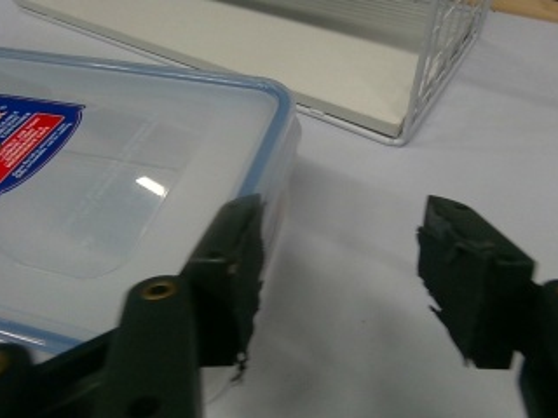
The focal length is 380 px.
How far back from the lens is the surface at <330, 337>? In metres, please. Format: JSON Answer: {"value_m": 0.159}
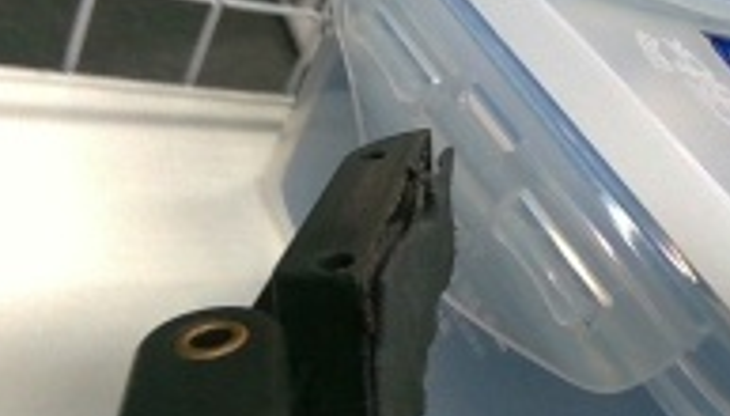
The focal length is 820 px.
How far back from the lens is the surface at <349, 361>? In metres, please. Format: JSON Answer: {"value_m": 0.080}
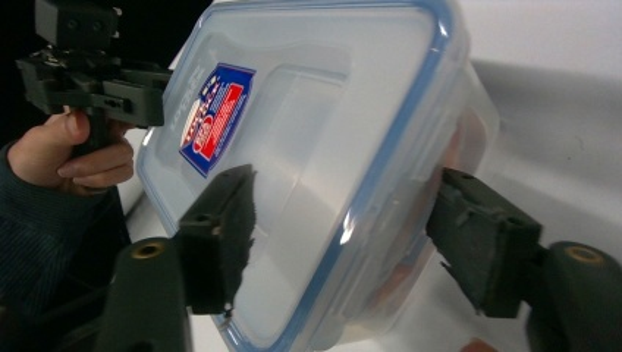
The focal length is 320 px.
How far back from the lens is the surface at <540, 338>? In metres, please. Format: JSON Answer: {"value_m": 0.064}
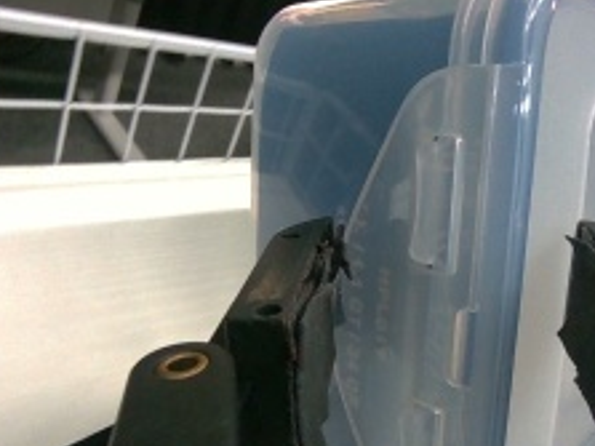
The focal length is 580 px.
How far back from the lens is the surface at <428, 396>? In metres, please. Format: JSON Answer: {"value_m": 0.112}
